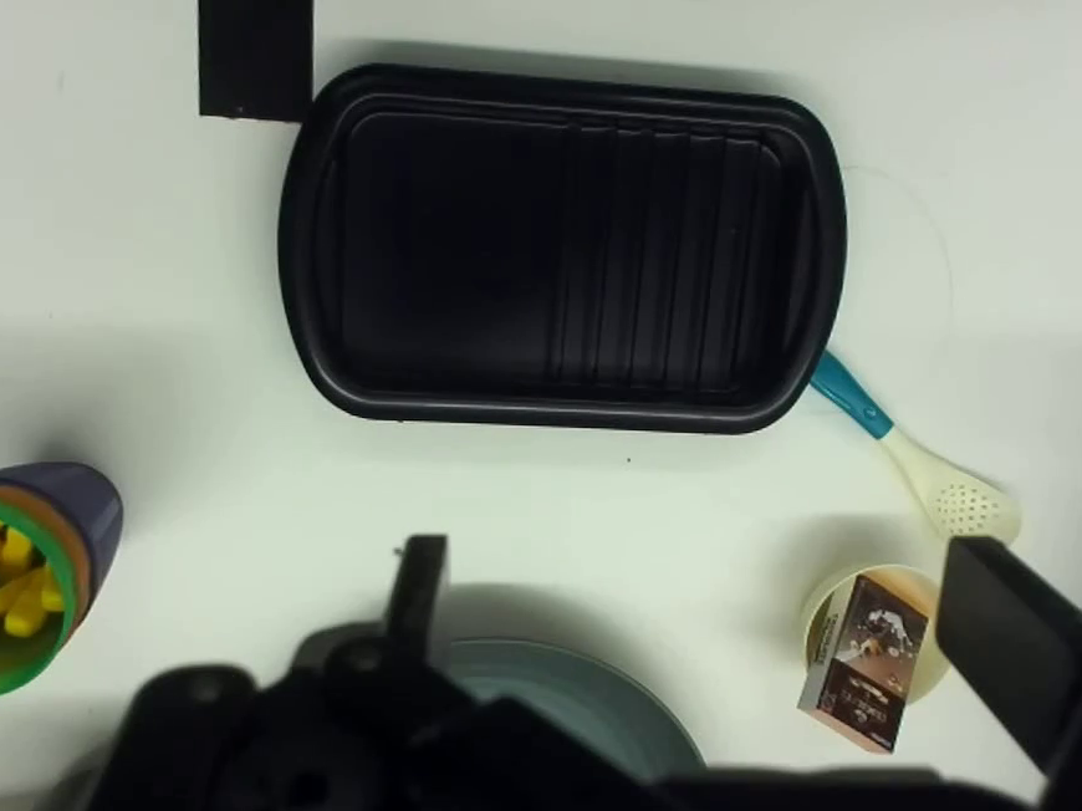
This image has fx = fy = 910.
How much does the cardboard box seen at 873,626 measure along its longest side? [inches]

3.3 in

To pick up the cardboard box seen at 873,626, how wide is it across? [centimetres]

5.1 cm

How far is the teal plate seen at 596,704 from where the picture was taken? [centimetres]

48.2 cm

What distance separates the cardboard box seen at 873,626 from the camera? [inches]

18.5 in

